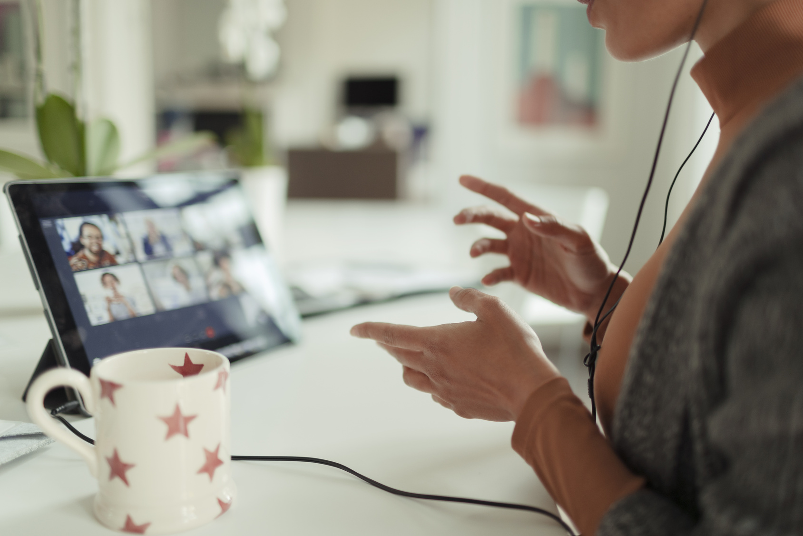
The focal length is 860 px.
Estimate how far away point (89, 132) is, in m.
0.881
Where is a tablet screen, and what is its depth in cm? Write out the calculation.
Location: (164, 266)
Endpoints: (38, 223), (296, 312)
Size in pixels = sqrt((296 - 38)^2 + (312 - 223)^2) = 273 px
Physical size: about 22.6 cm
Depth = focal length * physical size / size in pixels = 860 * 22.6 / 273 = 71.2 cm
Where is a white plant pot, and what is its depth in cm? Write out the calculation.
Location: (267, 202)
Endpoints: (262, 166), (278, 258)
Size in pixels = sqrt((278 - 262)^2 + (258 - 166)^2) = 93 px
Physical size: about 14.2 cm
Depth = focal length * physical size / size in pixels = 860 * 14.2 / 93 = 131.3 cm
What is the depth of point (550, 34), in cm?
193.9
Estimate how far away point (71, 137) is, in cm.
87.1
